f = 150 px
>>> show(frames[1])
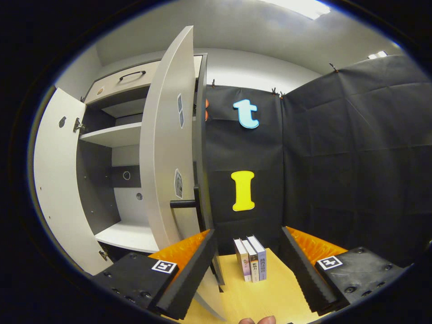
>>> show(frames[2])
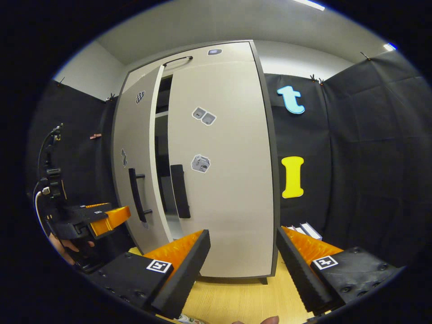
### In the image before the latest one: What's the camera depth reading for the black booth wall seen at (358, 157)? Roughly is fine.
17 in

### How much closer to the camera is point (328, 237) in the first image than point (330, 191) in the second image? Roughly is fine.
11 in

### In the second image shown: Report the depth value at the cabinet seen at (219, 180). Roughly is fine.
13 in

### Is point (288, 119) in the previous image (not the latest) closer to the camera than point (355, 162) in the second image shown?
no

